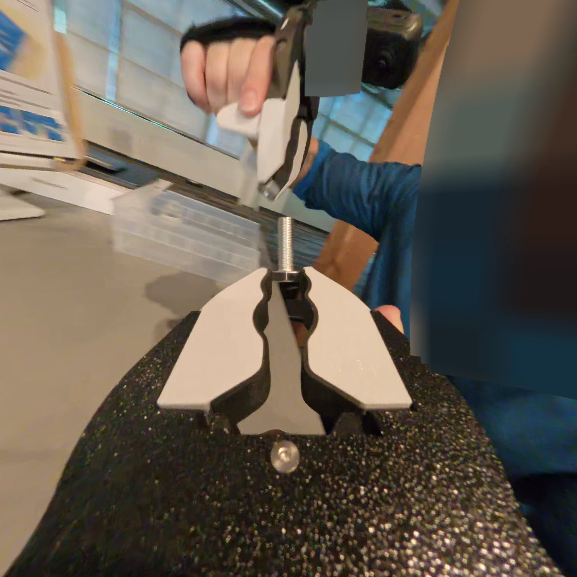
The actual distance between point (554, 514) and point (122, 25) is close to 613.7 cm.
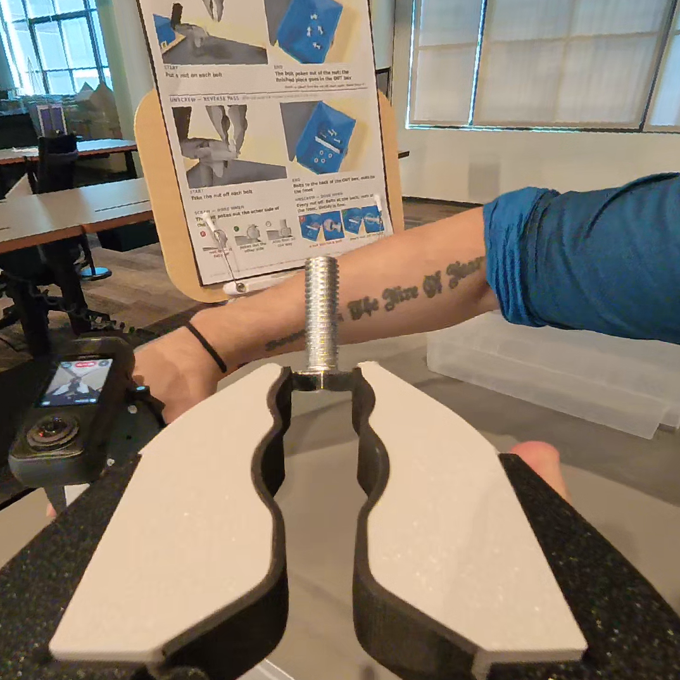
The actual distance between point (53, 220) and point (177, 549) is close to 204.7 cm.
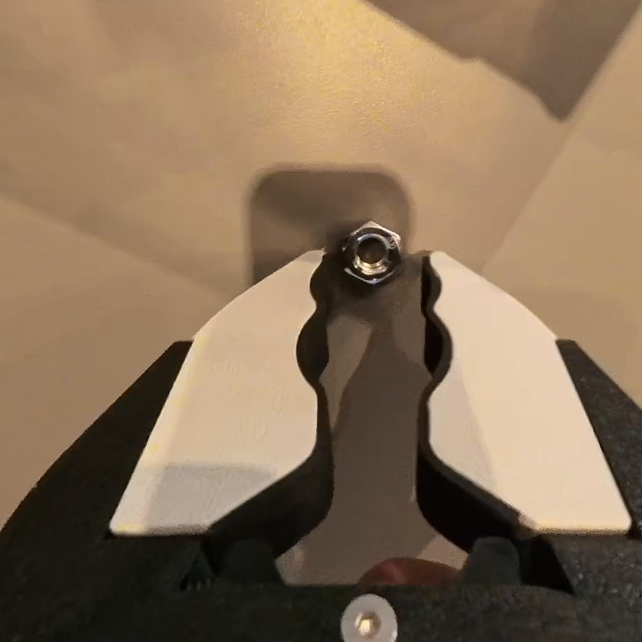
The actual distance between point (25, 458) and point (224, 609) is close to 14.9 cm.
